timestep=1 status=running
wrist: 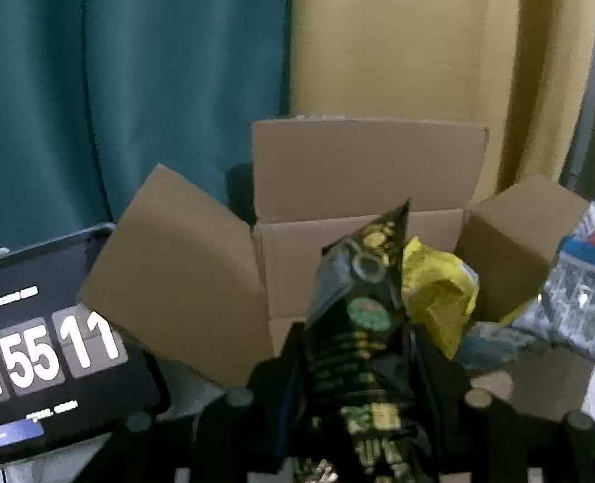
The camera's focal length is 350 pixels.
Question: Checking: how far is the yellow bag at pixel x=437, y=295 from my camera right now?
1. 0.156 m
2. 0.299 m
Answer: 2.

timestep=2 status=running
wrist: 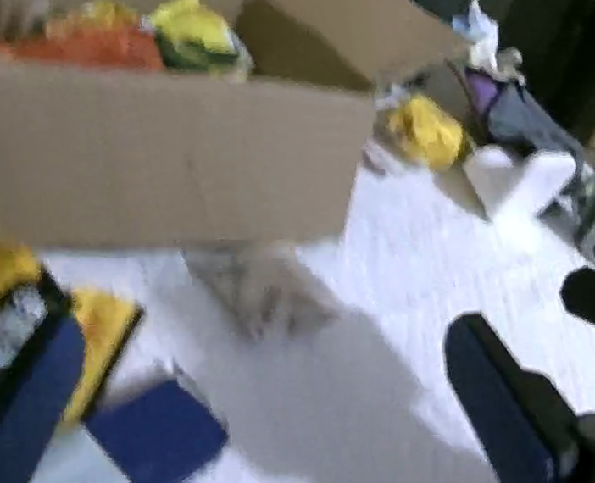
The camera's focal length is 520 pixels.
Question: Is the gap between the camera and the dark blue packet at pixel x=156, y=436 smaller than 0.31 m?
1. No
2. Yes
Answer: 2.

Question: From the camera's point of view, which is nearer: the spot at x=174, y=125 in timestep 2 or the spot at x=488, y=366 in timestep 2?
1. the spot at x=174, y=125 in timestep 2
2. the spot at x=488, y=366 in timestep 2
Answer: 2.

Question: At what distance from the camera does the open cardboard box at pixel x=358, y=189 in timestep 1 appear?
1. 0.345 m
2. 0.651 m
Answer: 1.

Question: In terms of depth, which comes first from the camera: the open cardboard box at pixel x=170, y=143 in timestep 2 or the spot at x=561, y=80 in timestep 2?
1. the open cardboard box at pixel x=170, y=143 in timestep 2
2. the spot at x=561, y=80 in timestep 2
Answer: 1.

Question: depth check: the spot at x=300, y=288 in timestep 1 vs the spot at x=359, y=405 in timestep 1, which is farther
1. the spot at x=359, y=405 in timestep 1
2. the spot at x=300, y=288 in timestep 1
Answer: 2.

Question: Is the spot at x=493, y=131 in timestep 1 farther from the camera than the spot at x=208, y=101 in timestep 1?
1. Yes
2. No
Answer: 1.

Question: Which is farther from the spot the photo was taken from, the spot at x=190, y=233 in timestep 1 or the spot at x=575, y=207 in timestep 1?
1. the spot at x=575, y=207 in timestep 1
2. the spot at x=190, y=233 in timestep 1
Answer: 1.

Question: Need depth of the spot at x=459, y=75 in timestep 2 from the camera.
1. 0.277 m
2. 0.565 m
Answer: 2.

